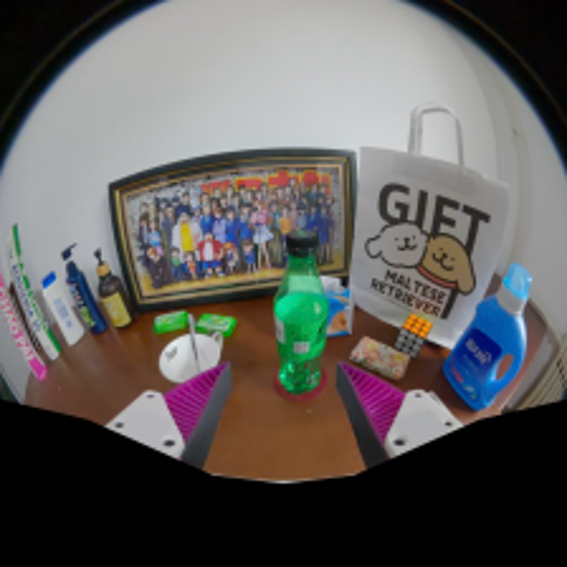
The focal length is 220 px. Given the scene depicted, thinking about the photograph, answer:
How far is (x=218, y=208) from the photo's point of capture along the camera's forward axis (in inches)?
18.62

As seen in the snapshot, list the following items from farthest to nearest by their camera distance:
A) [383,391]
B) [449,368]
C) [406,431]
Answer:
1. [449,368]
2. [383,391]
3. [406,431]

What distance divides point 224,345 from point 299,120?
0.564m

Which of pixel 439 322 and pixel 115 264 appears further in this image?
pixel 115 264

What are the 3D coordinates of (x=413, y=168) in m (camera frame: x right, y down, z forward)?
(0.225, -0.198, 0.295)

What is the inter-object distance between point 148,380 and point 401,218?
0.564 metres

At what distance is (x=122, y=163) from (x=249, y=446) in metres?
0.682

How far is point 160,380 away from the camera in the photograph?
0.335 metres

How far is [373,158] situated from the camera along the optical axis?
0.342m

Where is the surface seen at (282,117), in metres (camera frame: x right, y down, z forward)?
(-0.004, -0.414, 0.441)

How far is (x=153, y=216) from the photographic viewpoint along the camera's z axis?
445 millimetres

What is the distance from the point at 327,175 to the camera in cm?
49.6

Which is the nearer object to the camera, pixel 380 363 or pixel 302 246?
pixel 302 246

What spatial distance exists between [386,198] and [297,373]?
0.338 meters

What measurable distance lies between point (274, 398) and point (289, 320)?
0.554ft

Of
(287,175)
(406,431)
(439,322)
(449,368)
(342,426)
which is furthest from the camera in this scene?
(287,175)

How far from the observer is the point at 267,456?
0.751ft

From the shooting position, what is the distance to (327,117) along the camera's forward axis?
0.455m

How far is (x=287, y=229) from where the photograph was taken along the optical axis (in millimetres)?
519

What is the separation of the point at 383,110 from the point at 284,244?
20.59 inches

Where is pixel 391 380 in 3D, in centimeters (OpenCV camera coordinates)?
(18.6, 17.0, 32.4)

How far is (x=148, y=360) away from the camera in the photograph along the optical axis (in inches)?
14.74

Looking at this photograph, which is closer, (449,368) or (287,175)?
(449,368)
